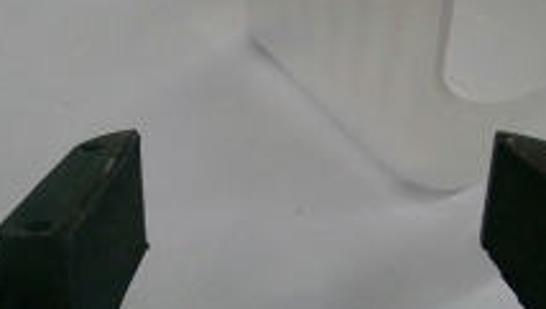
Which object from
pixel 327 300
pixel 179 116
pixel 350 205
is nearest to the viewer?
pixel 327 300

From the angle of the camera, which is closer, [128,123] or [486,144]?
[486,144]

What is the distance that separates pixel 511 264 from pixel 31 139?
18.1 cm

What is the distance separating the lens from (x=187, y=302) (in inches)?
6.83

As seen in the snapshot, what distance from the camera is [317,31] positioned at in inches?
8.09

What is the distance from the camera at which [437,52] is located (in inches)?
6.05

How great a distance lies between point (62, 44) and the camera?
0.831 ft

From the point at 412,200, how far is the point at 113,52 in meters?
0.147

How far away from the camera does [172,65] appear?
24.7 centimetres

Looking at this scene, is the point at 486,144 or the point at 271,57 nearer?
the point at 486,144

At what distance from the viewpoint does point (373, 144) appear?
211 mm

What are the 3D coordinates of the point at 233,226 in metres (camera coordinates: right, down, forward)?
(-0.014, 0.025, 0.193)

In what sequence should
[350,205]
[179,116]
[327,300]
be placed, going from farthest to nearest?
[179,116] > [350,205] > [327,300]

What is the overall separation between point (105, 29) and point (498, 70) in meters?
0.180

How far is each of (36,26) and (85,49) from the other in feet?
0.103

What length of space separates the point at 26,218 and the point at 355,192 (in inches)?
5.82

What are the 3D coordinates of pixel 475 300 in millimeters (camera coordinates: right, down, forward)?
(64, 46, 178)

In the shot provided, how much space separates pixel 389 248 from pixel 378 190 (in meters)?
0.025

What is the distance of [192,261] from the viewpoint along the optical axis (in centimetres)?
18.3

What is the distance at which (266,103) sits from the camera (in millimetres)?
235

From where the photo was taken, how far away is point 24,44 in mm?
252

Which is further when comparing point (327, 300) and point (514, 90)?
point (514, 90)

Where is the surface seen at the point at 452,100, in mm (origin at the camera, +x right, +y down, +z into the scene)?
(53, -16, 163)
